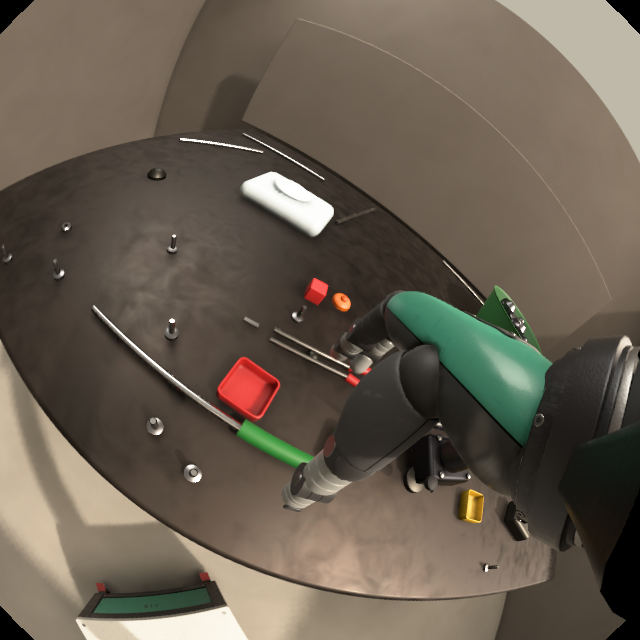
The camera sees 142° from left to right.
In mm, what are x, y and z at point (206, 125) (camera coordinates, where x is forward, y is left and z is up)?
(1406, 842, 1444)

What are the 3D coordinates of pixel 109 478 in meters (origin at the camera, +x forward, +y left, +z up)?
(0.187, 0.244, -0.183)

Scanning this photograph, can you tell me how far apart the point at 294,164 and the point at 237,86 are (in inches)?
38.89

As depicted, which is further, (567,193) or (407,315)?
(567,193)

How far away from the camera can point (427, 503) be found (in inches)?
14.51

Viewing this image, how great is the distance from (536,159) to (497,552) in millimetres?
1753

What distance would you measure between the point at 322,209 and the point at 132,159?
1.999 feet

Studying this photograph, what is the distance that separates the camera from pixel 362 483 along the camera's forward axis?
34.5 centimetres

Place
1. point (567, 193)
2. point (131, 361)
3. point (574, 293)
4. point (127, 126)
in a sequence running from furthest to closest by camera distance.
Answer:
1. point (127, 126)
2. point (574, 293)
3. point (567, 193)
4. point (131, 361)

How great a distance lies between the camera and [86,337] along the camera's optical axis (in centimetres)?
25.8

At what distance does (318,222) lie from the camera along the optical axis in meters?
0.647

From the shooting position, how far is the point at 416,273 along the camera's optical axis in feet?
3.011

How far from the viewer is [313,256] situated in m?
0.633

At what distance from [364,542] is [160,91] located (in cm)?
273.3

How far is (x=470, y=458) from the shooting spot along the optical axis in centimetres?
6.3

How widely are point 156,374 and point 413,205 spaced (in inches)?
51.68

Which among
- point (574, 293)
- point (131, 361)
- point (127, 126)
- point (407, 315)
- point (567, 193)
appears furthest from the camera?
point (127, 126)

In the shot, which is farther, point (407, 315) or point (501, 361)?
point (407, 315)

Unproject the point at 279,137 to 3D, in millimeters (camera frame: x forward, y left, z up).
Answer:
(1176, 225, 1013)

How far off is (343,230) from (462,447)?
32.25 inches

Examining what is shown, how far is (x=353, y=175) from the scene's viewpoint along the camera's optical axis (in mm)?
1196

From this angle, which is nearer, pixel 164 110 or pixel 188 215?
pixel 188 215

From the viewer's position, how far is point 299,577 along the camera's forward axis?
21.5cm
